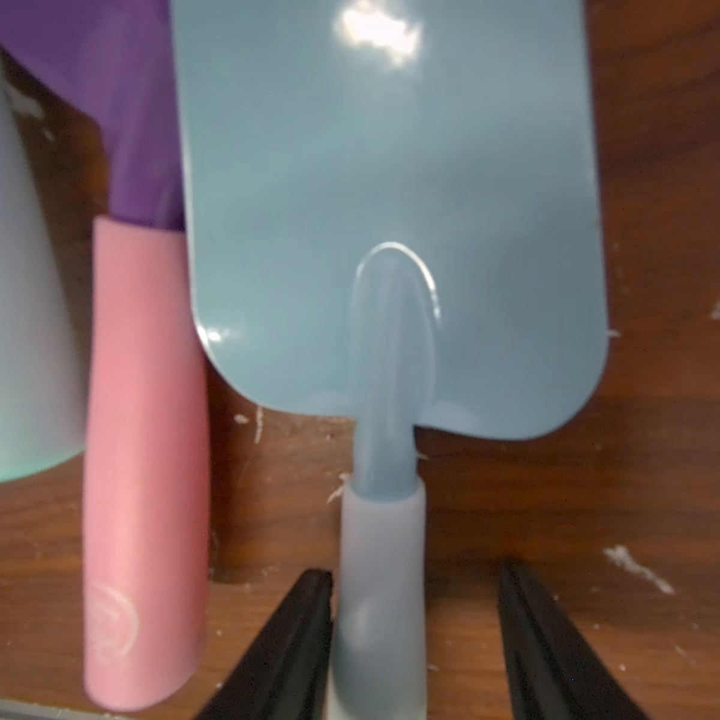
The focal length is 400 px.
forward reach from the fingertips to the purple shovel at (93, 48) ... 22mm
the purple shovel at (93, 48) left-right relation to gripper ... Left
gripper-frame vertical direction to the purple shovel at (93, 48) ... Up
